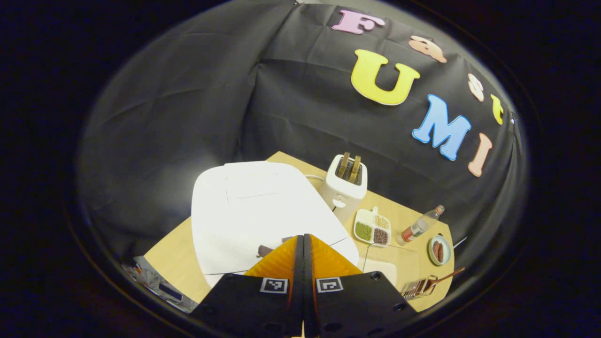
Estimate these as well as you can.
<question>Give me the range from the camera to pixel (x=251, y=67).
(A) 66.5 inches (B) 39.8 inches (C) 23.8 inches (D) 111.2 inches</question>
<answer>(C)</answer>
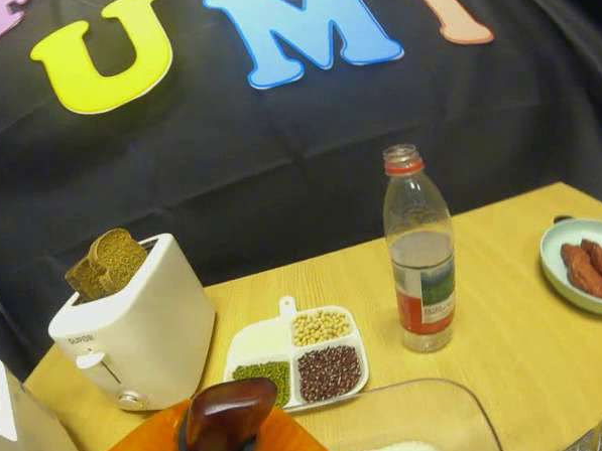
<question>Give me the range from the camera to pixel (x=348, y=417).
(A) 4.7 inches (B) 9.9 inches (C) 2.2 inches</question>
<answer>(B)</answer>
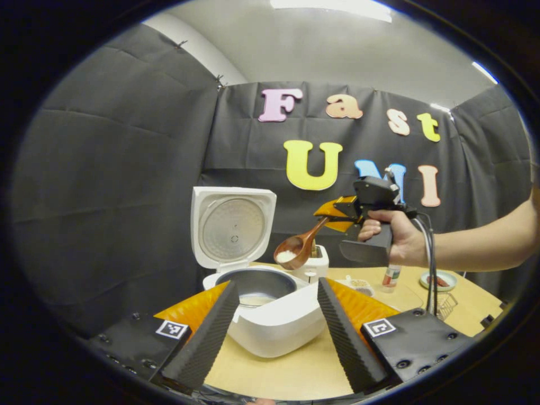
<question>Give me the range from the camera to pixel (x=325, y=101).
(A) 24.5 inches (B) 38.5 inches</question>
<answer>(B)</answer>
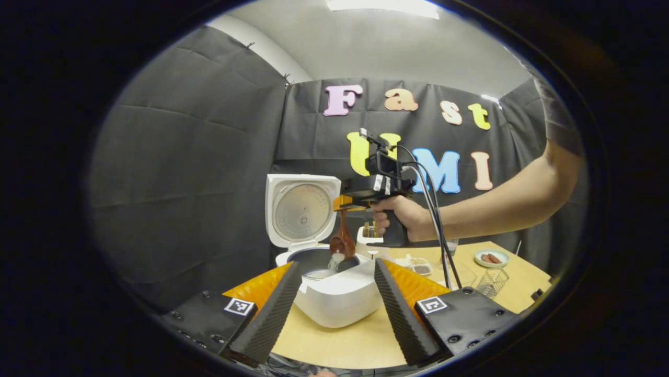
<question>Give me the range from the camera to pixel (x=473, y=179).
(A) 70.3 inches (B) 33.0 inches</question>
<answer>(B)</answer>
